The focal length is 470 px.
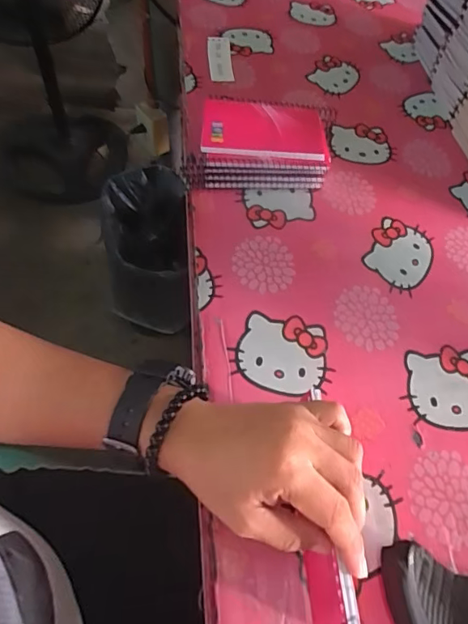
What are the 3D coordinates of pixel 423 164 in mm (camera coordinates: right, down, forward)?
(239, -185, 549)

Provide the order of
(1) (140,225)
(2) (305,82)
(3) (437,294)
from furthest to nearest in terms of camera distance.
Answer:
(1) (140,225)
(2) (305,82)
(3) (437,294)

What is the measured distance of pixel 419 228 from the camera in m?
0.498

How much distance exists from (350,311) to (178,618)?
30.8cm

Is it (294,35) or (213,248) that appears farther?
(294,35)

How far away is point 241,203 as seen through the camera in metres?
0.511

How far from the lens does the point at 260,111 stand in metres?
0.505

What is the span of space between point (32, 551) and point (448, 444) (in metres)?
0.331

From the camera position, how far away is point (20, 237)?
1551 mm

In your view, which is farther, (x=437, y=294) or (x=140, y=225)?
(x=140, y=225)

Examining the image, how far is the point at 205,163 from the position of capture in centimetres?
48.3

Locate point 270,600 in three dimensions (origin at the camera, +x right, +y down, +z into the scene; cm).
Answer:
(2.8, 19.0, 35.0)

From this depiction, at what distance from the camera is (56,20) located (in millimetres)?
1393

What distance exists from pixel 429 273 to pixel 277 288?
0.536ft

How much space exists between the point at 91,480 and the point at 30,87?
1.524 meters

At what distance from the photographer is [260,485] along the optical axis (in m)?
0.275

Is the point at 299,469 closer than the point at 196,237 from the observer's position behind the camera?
Yes

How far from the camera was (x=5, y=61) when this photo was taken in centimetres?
159.7

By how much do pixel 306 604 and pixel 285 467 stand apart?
0.139 metres

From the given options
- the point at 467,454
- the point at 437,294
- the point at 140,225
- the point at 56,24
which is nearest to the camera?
the point at 467,454

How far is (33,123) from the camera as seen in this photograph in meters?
1.589

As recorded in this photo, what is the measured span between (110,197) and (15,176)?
552 mm

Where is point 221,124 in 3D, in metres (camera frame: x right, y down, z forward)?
(-0.014, -0.205, 0.492)
